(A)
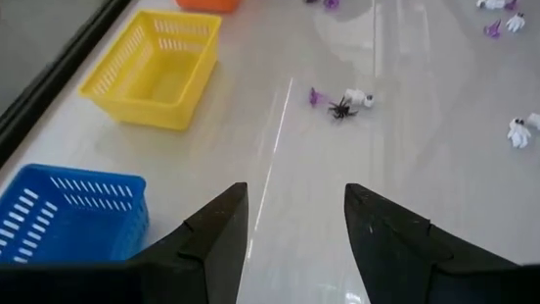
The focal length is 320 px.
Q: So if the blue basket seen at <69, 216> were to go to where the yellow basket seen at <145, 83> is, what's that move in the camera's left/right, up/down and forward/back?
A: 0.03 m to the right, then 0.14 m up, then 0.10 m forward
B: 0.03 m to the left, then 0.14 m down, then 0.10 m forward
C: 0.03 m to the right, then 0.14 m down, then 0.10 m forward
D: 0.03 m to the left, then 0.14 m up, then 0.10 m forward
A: A
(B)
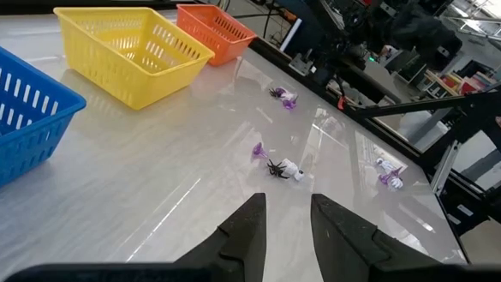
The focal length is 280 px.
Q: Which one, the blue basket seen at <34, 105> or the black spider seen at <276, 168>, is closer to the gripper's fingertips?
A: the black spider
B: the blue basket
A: B
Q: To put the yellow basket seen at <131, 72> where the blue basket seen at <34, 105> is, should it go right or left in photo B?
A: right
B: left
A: B
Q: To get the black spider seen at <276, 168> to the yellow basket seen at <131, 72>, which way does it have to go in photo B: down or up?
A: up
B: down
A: A
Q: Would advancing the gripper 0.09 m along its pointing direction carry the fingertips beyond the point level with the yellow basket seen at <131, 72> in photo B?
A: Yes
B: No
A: B
